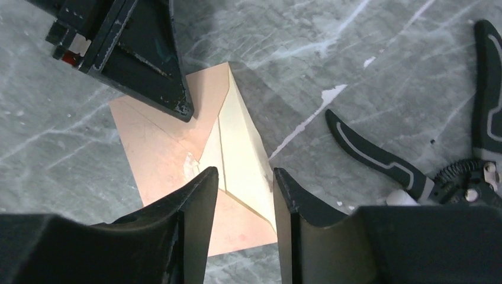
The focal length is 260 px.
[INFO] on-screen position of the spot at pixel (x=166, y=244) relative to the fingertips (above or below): below
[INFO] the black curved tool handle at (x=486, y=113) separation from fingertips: 0.184 m
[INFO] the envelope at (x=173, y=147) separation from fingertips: 0.102 m
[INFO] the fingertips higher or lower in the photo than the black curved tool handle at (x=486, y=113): lower
